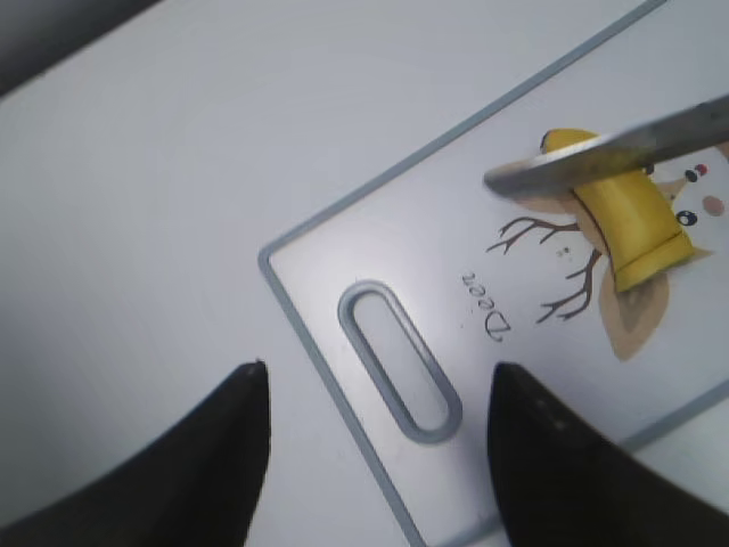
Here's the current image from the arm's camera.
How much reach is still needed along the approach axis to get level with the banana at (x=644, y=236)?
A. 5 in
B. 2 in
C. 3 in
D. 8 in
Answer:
D
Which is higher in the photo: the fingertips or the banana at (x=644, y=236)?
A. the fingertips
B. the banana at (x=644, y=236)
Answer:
B
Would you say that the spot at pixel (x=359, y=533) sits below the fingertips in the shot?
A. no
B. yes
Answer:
B
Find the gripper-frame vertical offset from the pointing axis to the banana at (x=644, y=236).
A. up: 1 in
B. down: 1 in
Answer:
B
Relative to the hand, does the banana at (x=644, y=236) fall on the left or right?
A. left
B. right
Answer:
B
